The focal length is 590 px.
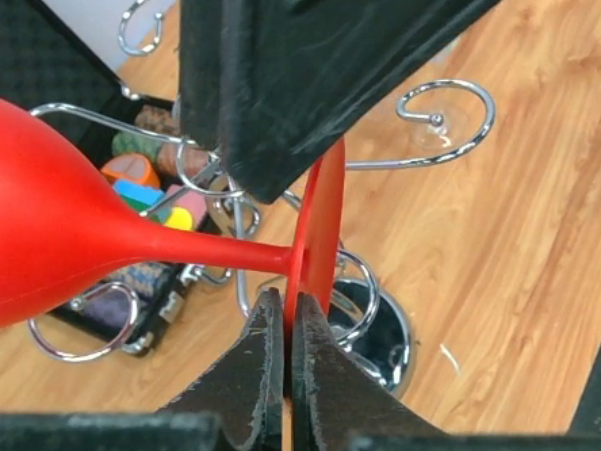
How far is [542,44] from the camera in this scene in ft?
2.302

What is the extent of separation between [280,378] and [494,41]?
713 millimetres

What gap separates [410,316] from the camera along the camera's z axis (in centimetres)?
56.5

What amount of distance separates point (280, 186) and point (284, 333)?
0.030m

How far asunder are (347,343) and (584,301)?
0.724ft

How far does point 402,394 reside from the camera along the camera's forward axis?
529mm

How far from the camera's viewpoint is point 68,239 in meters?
0.152

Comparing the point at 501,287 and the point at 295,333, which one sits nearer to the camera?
the point at 295,333

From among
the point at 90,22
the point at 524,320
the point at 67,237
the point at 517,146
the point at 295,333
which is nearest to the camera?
the point at 295,333

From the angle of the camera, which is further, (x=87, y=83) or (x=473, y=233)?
(x=87, y=83)

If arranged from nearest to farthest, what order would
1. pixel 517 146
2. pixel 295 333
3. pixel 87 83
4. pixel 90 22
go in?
pixel 295 333
pixel 517 146
pixel 87 83
pixel 90 22

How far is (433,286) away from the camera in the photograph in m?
0.576

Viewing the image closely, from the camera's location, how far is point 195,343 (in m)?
0.602

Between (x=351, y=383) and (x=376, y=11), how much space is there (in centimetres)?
6.5

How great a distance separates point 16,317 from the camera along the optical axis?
0.520 feet

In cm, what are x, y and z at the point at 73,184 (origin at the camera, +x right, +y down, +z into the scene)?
(-6.1, -1.1, 15.7)

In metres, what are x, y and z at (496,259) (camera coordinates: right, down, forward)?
(0.192, 0.033, 0.576)

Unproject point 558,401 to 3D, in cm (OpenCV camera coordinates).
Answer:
(22.1, 15.1, 49.8)

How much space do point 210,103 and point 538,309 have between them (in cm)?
45.5

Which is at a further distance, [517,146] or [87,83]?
[87,83]

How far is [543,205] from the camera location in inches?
23.40

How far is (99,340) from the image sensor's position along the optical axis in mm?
621
